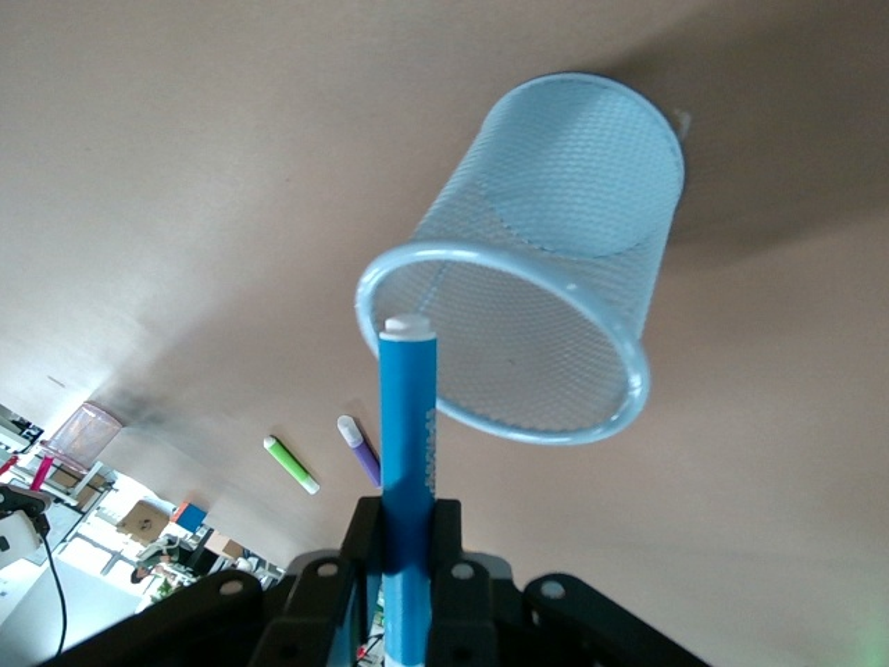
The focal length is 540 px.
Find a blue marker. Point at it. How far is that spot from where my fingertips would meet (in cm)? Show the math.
Where the fingertips would meet: at (412, 531), depth ≈ 16.4 cm
Blue marker: at (409, 346), depth ≈ 13.2 cm
Ahead = object depth - fingertip depth = 13.2 - 16.4 = -3.2 cm
Right of the fingertips ≈ 0.1 cm
Down from the fingertips ≈ -5.7 cm
Distance = sqrt(ahead^2 + right^2 + down^2) = sqrt((-3.2)^2 + 0.1^2 + (-5.7)^2) = 6.5 cm
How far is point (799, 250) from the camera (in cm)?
19.8
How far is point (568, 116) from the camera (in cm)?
16.9
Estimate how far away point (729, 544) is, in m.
0.39
